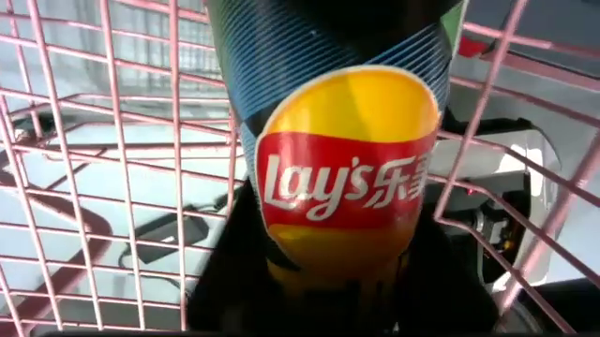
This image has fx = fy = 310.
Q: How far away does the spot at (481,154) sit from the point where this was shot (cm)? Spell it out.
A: fifty-nine centimetres
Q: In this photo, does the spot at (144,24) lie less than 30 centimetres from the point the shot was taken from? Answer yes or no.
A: no
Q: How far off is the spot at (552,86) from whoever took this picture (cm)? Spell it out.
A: sixty-six centimetres
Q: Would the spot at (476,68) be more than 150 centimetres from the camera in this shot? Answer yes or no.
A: no
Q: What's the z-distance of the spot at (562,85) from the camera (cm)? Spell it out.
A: sixty-six centimetres
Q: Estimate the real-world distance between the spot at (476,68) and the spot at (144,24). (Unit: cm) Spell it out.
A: sixty-four centimetres
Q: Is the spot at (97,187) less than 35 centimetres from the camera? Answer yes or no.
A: no
